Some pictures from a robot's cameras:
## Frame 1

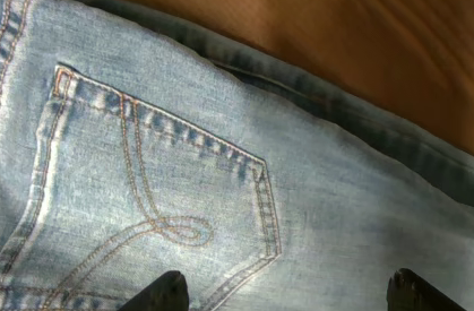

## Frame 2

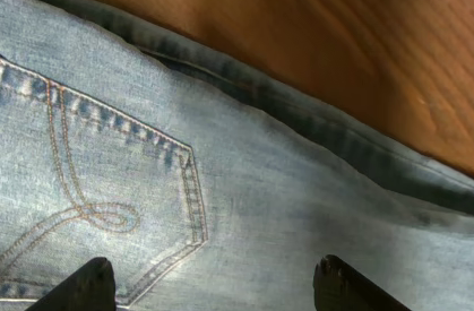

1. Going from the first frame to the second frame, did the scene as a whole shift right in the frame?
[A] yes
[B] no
B
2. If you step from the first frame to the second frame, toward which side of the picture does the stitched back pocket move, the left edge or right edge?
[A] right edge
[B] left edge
B
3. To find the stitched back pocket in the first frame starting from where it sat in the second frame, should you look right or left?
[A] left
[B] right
B
